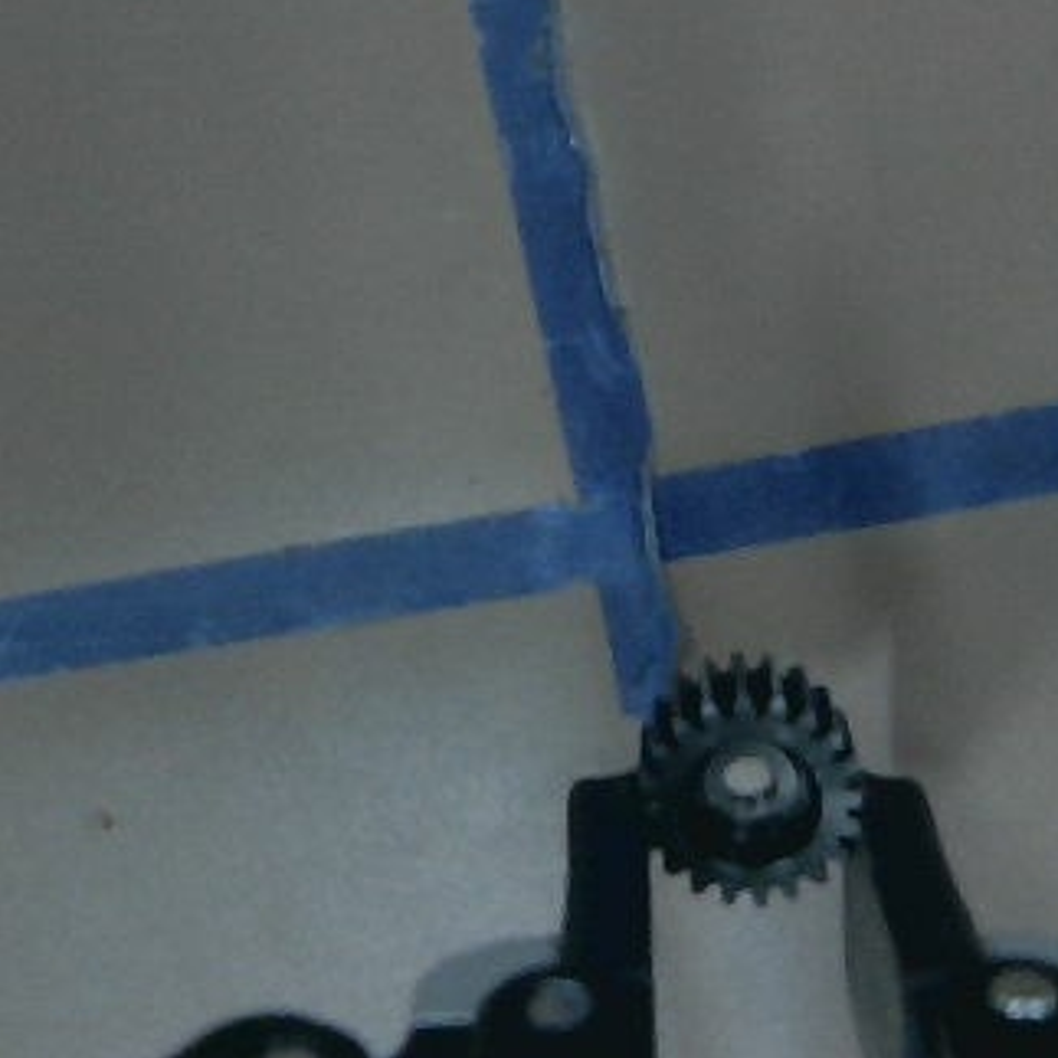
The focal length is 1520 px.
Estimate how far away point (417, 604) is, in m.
0.177
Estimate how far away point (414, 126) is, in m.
0.169
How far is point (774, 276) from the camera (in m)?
0.167
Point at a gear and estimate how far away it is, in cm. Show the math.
Location: (751, 787)
Endpoints: (716, 668), (780, 888)
Size in pixels = √((780 - 716)² + (888 - 668)²) = 229 px
True size ≈ 2.2 cm
Distance from the camera = focal length · true size / size in pixels = 1520 · 2.2 / 229 = 14.6 cm
